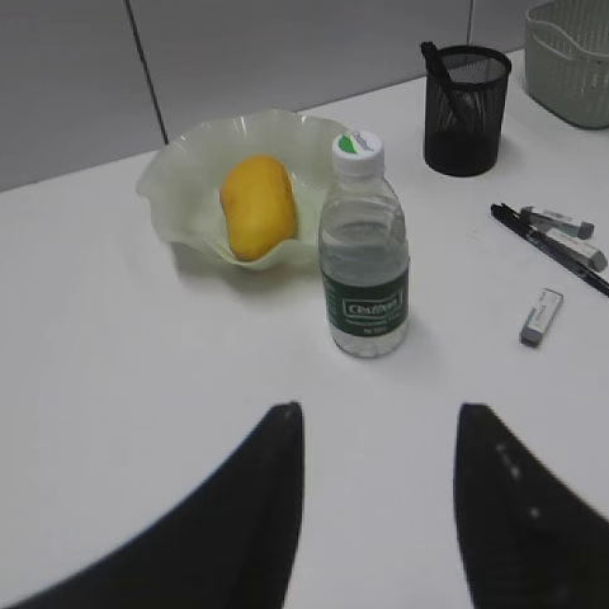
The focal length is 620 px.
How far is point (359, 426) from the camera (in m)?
0.420
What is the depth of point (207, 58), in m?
0.636
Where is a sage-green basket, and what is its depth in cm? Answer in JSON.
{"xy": [608, 62], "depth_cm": 61.9}
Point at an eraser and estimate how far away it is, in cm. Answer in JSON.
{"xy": [539, 317], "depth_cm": 47.5}
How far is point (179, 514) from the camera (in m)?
0.080
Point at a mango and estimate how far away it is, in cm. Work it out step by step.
Pixel: (255, 190)
Opposite edges: (224, 214), (293, 200)
Size in the image = sqrt((293 - 224)^2 + (214 - 200)^2) = 70 px
Physical size: about 5.9 cm
Distance from the camera = focal length * physical size / size in the image = 620 * 5.9 / 70 = 52.3 cm
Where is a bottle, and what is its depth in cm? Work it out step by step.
Pixel: (362, 229)
Opposite edges: (319, 247), (406, 241)
Size in the image = sqrt((406 - 319)^2 + (247 - 241)^2) = 87 px
Physical size: about 5.7 cm
Distance from the camera = focal length * physical size / size in the image = 620 * 5.7 / 87 = 40.6 cm
